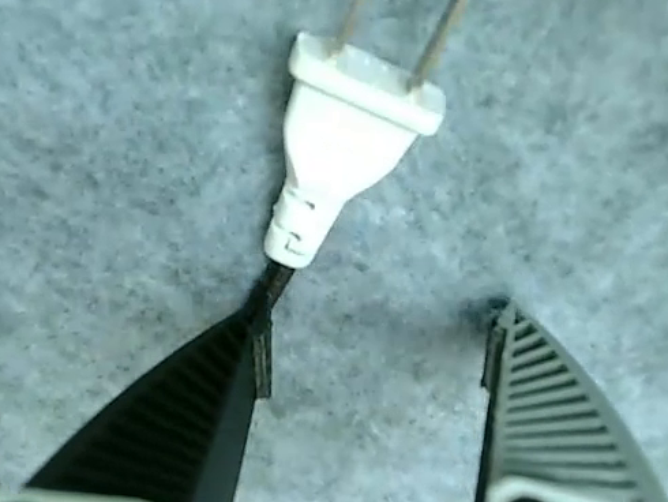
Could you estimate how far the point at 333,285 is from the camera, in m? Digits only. 0.120
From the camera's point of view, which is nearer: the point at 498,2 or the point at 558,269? point at 498,2
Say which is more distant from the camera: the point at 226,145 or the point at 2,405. point at 2,405
